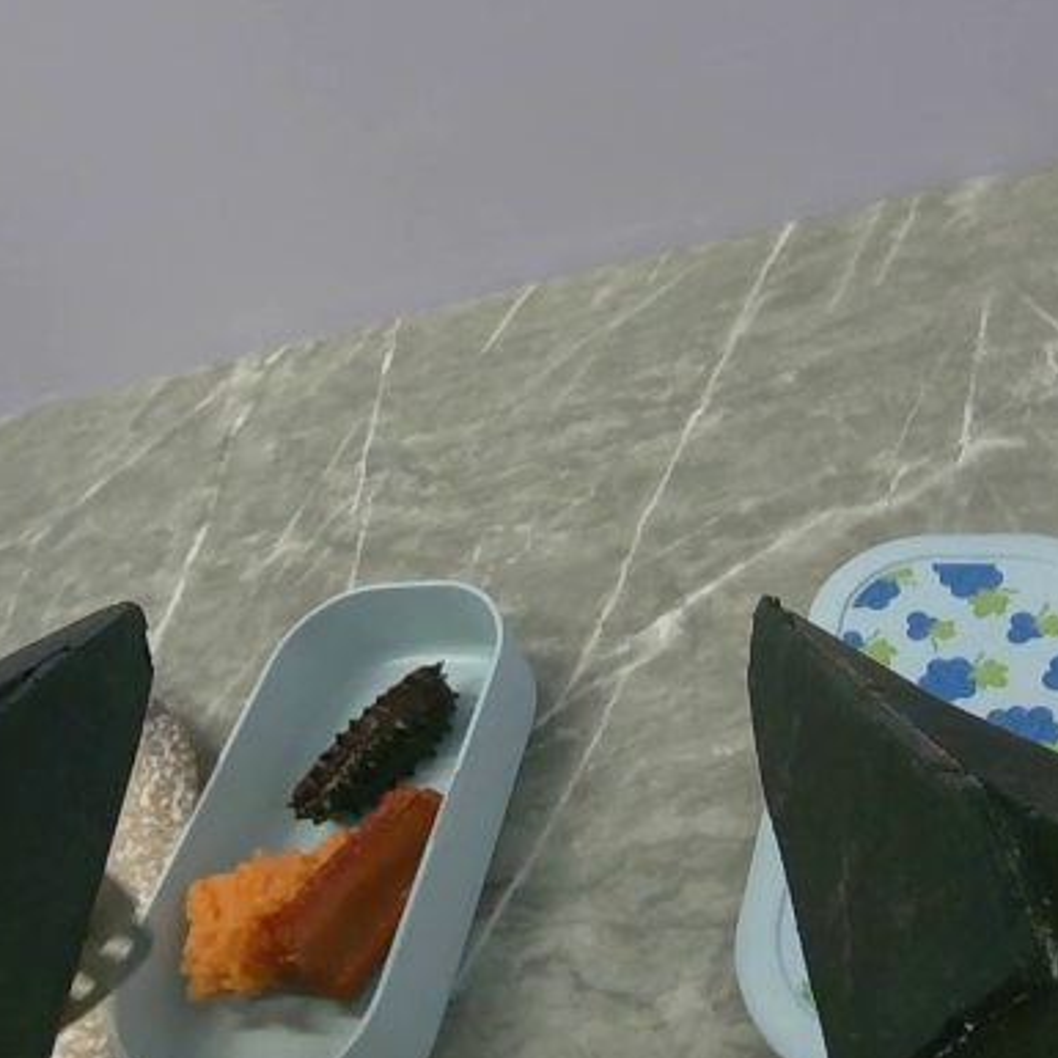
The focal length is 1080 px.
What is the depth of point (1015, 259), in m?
0.477
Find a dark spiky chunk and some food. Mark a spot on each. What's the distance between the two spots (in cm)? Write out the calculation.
Dark spiky chunk: at (394, 737), depth ≈ 38.7 cm
Food: at (229, 905), depth ≈ 34.4 cm
Offset in the image plane ≈ 6.6 cm
Depth offset = 38.7 - 34.4 = 4.3 cm
Total distance = √(offset in the image plane² + depth offset²) = √(6.6² + 4.3²) = 7.9 cm
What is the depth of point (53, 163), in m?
0.665
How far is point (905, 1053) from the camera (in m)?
0.093
